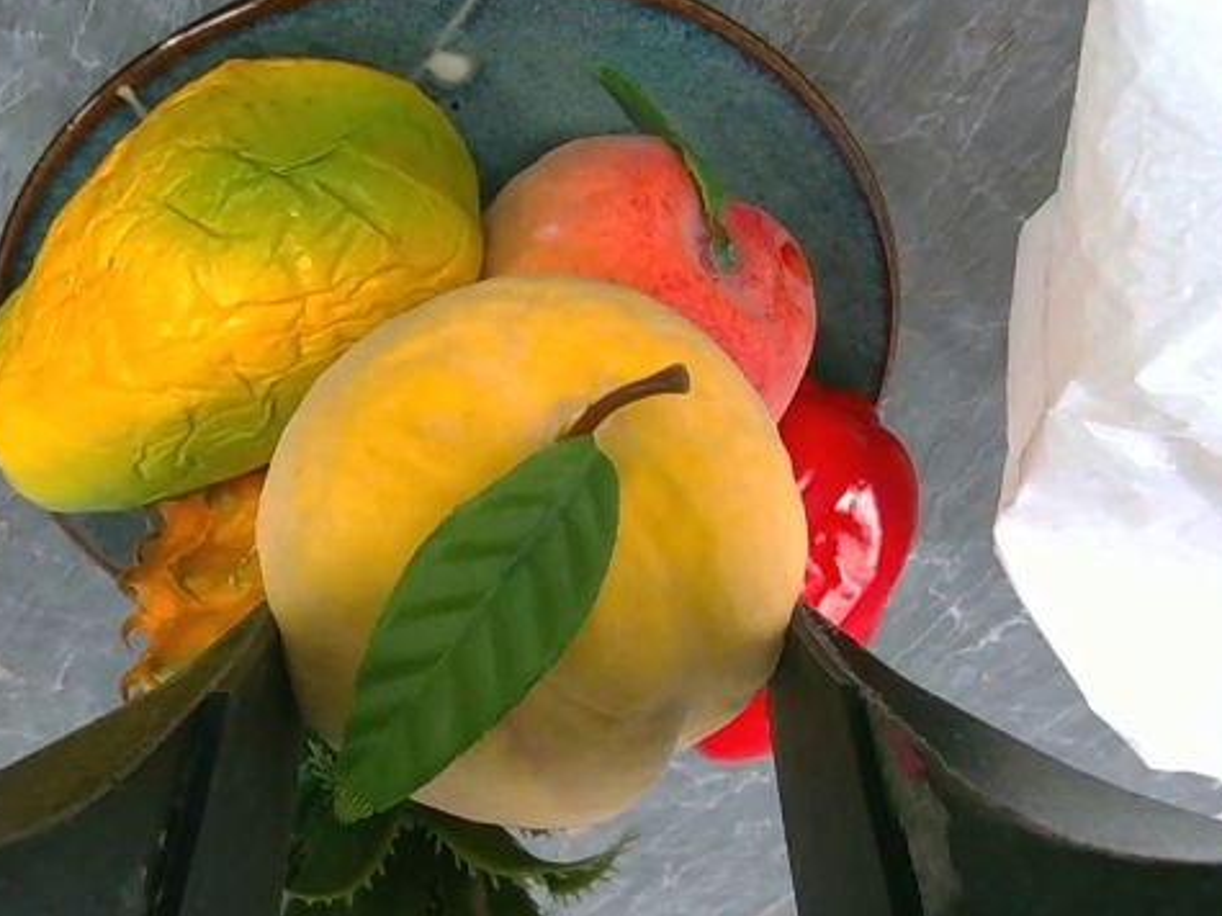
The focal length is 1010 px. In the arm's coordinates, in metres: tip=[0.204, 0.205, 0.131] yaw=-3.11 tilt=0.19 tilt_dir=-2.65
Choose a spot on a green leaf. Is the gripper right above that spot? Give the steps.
Green leaf: at (497, 587)
Going straight down, the gripper lands at: (540, 626)
Error right in the image: about -0.008 m
Error up in the image: about 0.037 m
Image right, in the arm's axes = (cos(yaw), sin(yaw)) = (cos(-3.11), sin(-3.11)) = (-1.000, -0.032)
Image up, in the arm's axes = (-sin(yaw), cos(yaw)) = (0.032, -1.000)
Move = error right * image right + error up * image up = -0.008 * (-1.000, -0.032) + 0.037 * (0.032, -1.000) = (0.009, -0.037) m
Target = tip + move = (0.204, 0.205) + (0.009, -0.037) = (0.213, 0.168) m
Length of the move = sqrt(0.009^2 + (-0.037)^2) = 0.038 m
Lined up (within 0.02 m)? 0.038 >= 0.02, so no
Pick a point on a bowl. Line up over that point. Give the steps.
Bowl: at (549, 14)
Going straight down, the gripper lands at: (540, 626)
Error right in the image: about 0.019 m
Error up in the image: about 0.052 m
Image right, in the arm's axes = (cos(yaw), sin(yaw)) = (cos(-3.11), sin(-3.11)) = (-1.000, -0.032)
Image up, in the arm's axes = (-sin(yaw), cos(yaw)) = (0.032, -1.000)
Move = error right * image right + error up * image up = 0.019 * (-1.000, -0.032) + 0.052 * (0.032, -1.000) = (-0.017, -0.053) m
Target = tip + move = (0.204, 0.205) + (-0.017, -0.053) = (0.187, 0.152) m
Length of the move = sqrt((-0.017)^2 + (-0.053)^2) = 0.056 m
Lined up before the move (within 0.02 m)? 0.056 >= 0.02, so no
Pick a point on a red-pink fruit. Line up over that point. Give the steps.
Red-pink fruit: at (605, 212)
Going straight down, the gripper lands at: (540, 626)
Error right in the image: about 0.023 m
Error up in the image: about 0.031 m
Image right, in the arm's axes = (cos(yaw), sin(yaw)) = (cos(-3.11), sin(-3.11)) = (-1.000, -0.032)
Image up, in the arm's axes = (-sin(yaw), cos(yaw)) = (0.032, -1.000)
Move = error right * image right + error up * image up = 0.023 * (-1.000, -0.032) + 0.031 * (0.032, -1.000) = (-0.022, -0.032) m
Target = tip + move = (0.204, 0.205) + (-0.022, -0.032) = (0.182, 0.173) m
Length of the move = sqrt((-0.022)^2 + (-0.032)^2) = 0.039 m
Lined up before the move (within 0.02 m)? 0.039 >= 0.02, so no
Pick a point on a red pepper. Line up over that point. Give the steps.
Red pepper: at (857, 482)
Going straight down, the gripper lands at: (540, 626)
Error right in the image: about 0.078 m
Error up in the image: about -0.032 m, ignoring height (the point only appears above the landing spot because of the viewpoint)
Image right, in the arm's axes = (cos(yaw), sin(yaw)) = (cos(-3.11), sin(-3.11)) = (-1.000, -0.032)
Image up, in the arm's axes = (-sin(yaw), cos(yaw)) = (0.032, -1.000)
Move = error right * image right + error up * image up = 0.078 * (-1.000, -0.032) + (-0.032) * (0.032, -1.000) = (-0.079, 0.030) m
Target = tip + move = (0.204, 0.205) + (-0.079, 0.030) = (0.125, 0.235) m
Length of the move = sqrt((-0.079)^2 + 0.030^2) = 0.085 m
Lined up before the move (within 0.02 m)? 0.085 >= 0.02, so no
